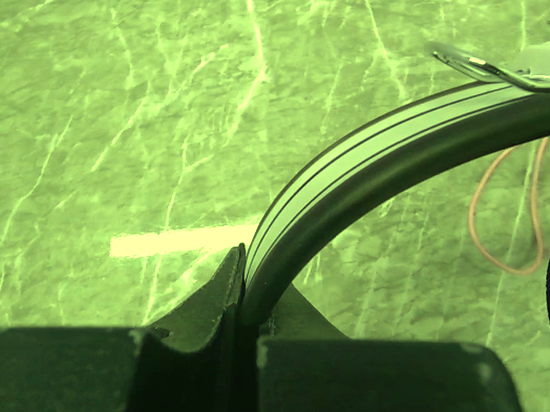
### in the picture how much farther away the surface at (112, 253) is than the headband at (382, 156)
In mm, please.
277 millimetres

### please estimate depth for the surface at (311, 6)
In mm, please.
389 millimetres

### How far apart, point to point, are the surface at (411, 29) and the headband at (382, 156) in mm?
355 millimetres

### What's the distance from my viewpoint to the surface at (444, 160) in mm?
74 millimetres

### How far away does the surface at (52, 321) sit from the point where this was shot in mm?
349 millimetres

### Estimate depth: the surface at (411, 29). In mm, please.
382 millimetres

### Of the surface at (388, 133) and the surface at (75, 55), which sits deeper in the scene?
The surface at (75, 55)

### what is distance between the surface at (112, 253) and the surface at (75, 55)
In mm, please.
193 millimetres

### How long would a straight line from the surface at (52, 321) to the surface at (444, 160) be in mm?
370 millimetres

